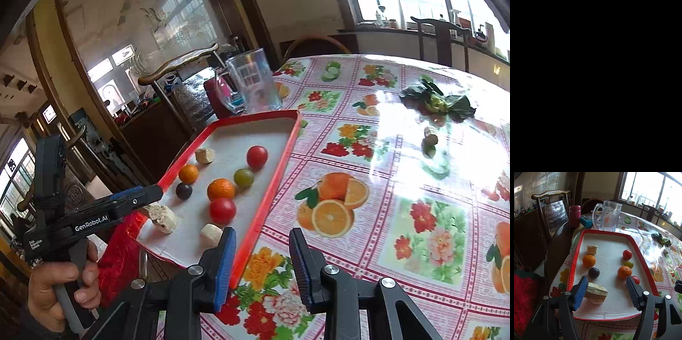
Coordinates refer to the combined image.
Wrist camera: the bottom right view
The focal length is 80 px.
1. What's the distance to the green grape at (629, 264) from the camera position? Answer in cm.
Roughly 22.0 cm.
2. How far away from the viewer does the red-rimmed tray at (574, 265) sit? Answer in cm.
Its depth is about 18.5 cm.
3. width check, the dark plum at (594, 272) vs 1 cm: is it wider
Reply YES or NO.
YES
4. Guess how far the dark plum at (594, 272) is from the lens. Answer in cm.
I'd say 18.0 cm.
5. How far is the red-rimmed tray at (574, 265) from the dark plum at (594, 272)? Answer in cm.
I get 5.3 cm.
